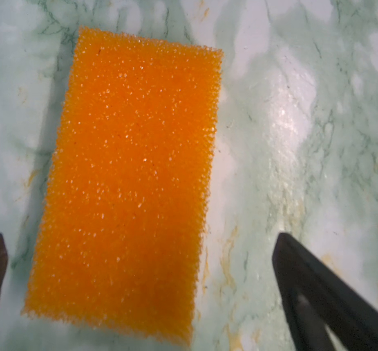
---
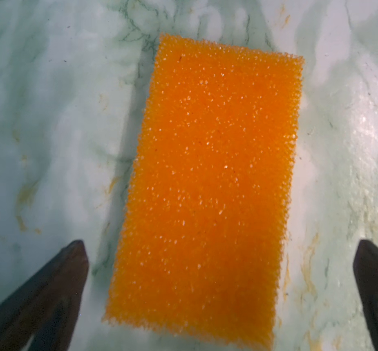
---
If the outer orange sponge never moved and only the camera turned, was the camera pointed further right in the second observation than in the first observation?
No.
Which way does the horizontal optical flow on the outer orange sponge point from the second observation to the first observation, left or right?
Left.
